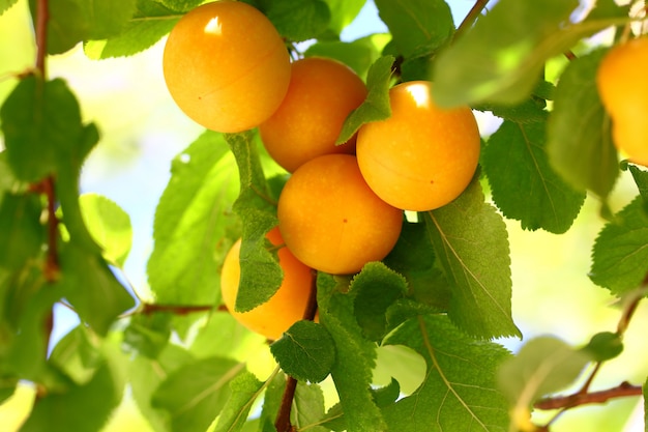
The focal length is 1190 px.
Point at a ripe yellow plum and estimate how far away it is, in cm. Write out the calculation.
Position in the image: (419, 150)
Edges: (391, 204), (440, 108)
Span in the image = √((440 - 391)² + (204 - 108)²) = 108 px
True span ≈ 2.6 cm
Distance = focal length × true span / span in the image = 1190 × 2.6 / 108 = 28.6 cm
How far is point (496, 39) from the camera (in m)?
0.214
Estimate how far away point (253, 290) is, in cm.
29.3
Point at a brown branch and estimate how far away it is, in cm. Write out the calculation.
Position in the image: (589, 397)
Edges: (533, 406), (642, 389)
Span in the image = √((642 - 533)² + (406 - 389)²) = 110 px
True span ≈ 2.8 cm
Distance = focal length × true span / span in the image = 1190 × 2.8 / 110 = 30.3 cm
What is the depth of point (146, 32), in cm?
33.5
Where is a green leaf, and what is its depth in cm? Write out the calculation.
Position in the image: (255, 226)
Edges: (246, 133), (261, 303)
Span in the image = √((261 - 246)² + (303 - 133)²) = 171 px
True span ≈ 4.3 cm
Distance = focal length × true span / span in the image = 1190 × 4.3 / 171 = 29.9 cm
